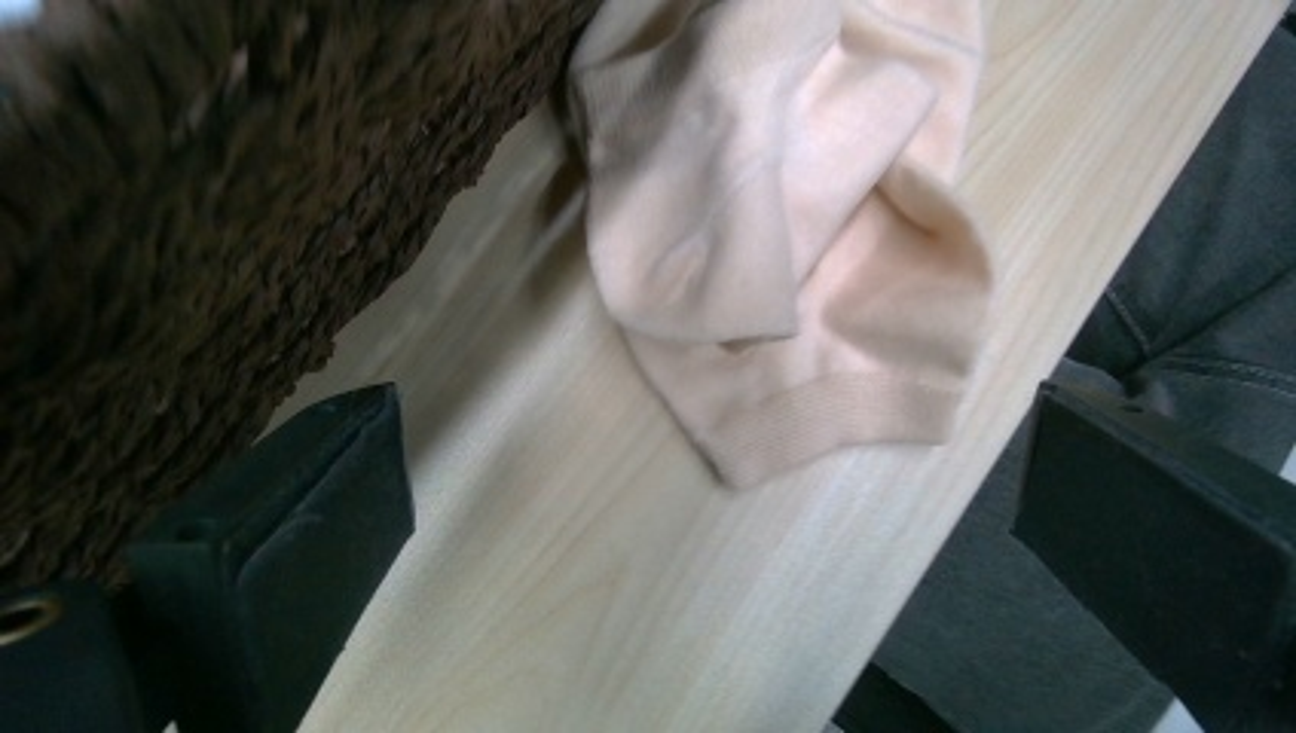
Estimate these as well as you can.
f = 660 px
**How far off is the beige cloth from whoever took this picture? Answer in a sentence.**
Looking through the camera, the beige cloth is about 5.4 in away.

